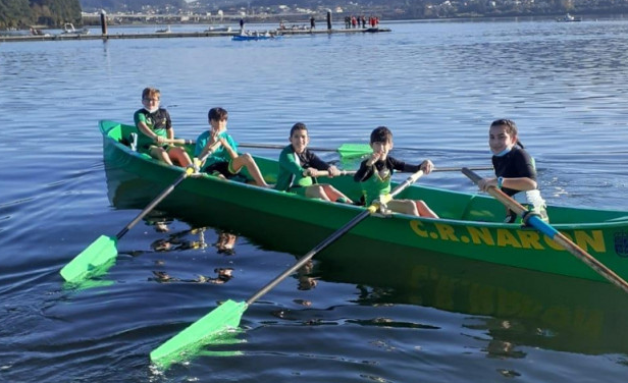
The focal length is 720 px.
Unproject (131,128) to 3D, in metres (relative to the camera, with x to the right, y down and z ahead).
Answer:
(-3.77, -1.29, 14.89)

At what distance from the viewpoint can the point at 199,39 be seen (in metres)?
76.3

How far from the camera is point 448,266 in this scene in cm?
818

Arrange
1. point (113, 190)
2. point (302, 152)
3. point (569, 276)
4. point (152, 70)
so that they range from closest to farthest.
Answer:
point (569, 276)
point (302, 152)
point (113, 190)
point (152, 70)

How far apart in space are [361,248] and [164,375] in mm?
3752

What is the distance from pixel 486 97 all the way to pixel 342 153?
39.0 feet

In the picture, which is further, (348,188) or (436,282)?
(348,188)

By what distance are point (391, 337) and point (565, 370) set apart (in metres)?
1.49

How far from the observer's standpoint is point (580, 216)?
310 inches

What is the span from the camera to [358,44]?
196ft

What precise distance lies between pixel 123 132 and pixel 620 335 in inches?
437

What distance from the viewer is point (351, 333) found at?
6468 mm

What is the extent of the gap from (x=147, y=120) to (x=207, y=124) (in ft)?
22.8

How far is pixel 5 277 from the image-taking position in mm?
8064

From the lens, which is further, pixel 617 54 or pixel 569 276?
pixel 617 54

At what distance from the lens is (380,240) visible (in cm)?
885

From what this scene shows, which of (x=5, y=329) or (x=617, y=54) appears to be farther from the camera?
(x=617, y=54)

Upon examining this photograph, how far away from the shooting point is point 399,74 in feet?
104

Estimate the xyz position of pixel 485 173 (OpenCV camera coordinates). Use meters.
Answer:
(3.06, -0.32, 12.69)

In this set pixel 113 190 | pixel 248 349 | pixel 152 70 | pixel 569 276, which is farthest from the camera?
pixel 152 70

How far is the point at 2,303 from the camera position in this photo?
7310 mm

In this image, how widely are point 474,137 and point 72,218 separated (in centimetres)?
894

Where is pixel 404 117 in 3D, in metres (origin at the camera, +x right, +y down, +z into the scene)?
(2.44, -2.00, 19.37)
